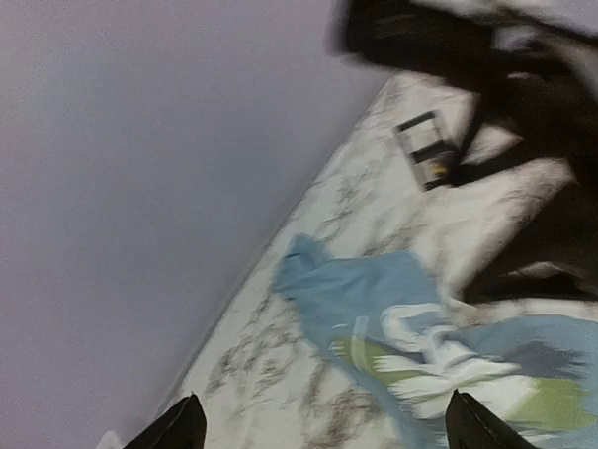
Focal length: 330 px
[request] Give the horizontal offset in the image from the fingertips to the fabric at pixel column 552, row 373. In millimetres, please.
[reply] 206 millimetres right.
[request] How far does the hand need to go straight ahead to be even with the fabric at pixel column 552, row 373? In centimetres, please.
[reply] ~10.5 centimetres.
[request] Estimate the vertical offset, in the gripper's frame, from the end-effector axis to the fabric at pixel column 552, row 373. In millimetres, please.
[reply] 117 millimetres down.
